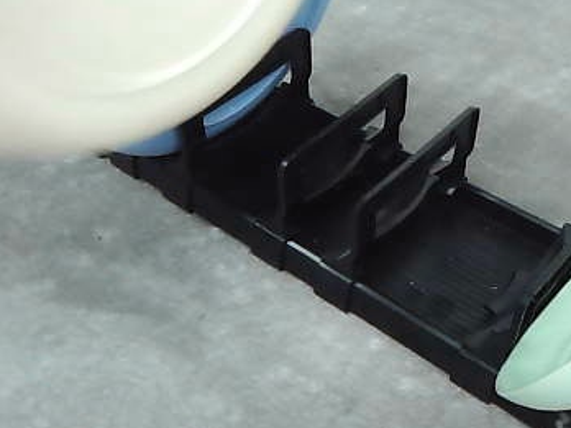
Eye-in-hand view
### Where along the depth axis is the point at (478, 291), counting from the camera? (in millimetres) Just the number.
398

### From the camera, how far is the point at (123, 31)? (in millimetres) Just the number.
288

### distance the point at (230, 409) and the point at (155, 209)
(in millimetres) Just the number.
155

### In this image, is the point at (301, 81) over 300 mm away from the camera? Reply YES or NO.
YES.

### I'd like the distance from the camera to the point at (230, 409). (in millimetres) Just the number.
364

